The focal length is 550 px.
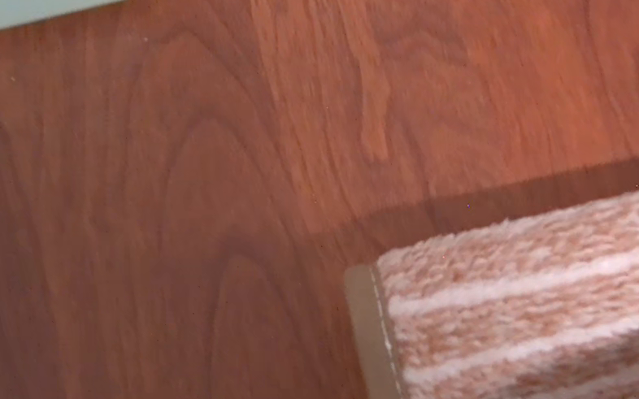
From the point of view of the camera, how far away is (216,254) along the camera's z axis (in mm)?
153

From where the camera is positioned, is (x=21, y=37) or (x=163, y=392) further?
(x=21, y=37)

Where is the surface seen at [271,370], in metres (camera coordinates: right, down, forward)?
(-0.011, 0.041, 0.146)

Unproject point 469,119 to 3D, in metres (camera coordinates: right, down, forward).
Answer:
(0.043, -0.021, 0.150)

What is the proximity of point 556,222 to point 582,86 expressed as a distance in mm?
44

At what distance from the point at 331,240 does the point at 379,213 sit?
14 mm

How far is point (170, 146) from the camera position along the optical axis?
161mm

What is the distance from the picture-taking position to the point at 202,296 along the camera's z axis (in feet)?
0.498

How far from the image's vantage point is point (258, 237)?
0.500 feet

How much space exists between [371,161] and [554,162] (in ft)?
0.169

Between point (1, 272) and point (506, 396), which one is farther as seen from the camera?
point (1, 272)

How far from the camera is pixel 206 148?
0.522 ft

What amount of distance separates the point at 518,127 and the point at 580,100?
0.020 meters

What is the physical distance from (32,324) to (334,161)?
0.085m

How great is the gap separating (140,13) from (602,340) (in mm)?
151

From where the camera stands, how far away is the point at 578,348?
0.401 ft

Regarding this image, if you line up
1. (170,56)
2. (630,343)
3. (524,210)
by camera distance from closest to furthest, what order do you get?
1. (630,343)
2. (524,210)
3. (170,56)

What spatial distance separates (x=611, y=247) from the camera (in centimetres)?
12.4

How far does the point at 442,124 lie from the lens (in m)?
0.151

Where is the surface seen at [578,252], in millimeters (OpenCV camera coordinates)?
(64, 12, 125)

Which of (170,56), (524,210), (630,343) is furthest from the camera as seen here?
(170,56)

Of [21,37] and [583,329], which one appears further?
[21,37]

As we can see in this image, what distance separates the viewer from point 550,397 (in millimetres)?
122
